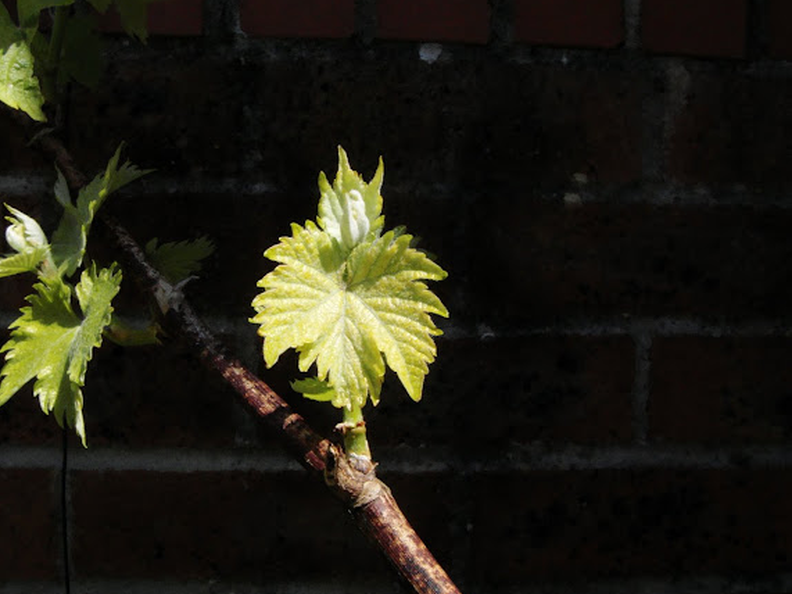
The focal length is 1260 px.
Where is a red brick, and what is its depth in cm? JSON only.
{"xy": [230, 528], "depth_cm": 67.9}
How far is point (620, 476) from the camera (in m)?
0.68
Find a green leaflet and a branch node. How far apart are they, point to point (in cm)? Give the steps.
Green leaflet: at (350, 301), depth ≈ 48.0 cm
Branch node: at (353, 478), depth ≈ 48.3 cm
Gap across the image ≈ 6.7 cm
Depth gap = 48.3 - 48.0 = 0.3 cm
Straight-line distance = √(gap across the image² + depth gap²) = √(6.7² + 0.3²) = 6.7 cm
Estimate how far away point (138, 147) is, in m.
0.66
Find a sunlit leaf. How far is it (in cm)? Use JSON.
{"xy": [58, 344], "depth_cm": 51.8}
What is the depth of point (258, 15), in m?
0.65
